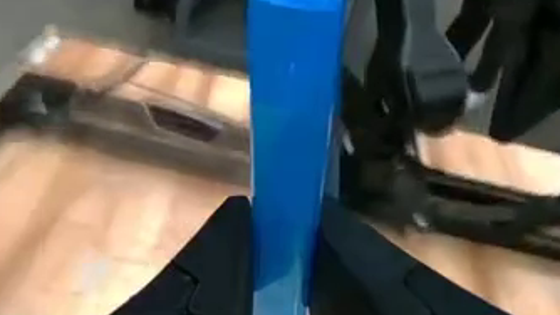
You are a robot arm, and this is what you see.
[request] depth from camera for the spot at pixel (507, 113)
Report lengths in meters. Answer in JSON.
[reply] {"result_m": 0.345}
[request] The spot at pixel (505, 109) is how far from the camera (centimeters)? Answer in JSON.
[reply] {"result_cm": 34.6}
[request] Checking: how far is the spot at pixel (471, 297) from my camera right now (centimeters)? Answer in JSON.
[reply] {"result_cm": 6.9}
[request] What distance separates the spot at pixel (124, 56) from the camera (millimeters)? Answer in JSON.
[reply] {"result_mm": 680}
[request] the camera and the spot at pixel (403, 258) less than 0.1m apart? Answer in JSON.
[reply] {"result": true}
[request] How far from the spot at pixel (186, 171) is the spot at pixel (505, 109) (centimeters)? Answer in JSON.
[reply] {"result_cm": 31.1}
